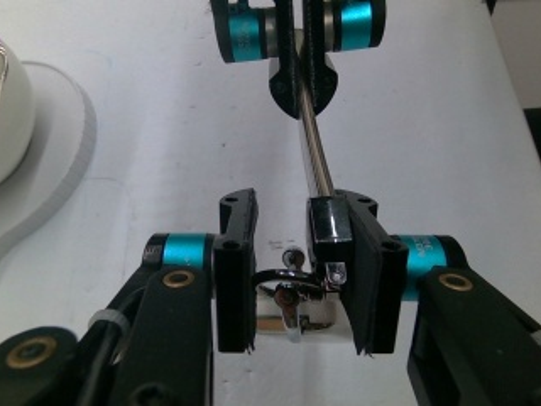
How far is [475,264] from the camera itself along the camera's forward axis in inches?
8.37

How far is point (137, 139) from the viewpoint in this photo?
0.908 ft

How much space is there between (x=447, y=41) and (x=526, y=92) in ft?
2.657

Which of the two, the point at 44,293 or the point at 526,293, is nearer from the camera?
the point at 526,293

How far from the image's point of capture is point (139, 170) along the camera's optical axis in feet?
0.872

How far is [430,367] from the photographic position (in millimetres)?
71

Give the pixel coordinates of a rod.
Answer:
(315, 156)

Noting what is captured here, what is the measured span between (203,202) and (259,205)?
0.039m

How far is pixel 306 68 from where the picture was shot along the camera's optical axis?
0.397ft

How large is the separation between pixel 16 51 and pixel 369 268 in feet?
1.301

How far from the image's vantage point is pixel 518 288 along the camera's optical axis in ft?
0.673

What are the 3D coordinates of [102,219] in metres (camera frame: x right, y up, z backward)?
(-0.119, -0.011, -0.255)

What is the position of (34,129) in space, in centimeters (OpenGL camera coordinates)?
(-18.3, 5.7, -27.7)

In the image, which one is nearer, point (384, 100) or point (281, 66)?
point (281, 66)

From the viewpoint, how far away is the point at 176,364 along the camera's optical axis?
0.163 feet

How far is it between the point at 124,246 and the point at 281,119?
0.463ft

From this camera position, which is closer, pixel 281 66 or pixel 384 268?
pixel 384 268

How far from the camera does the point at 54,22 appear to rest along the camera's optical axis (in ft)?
1.122
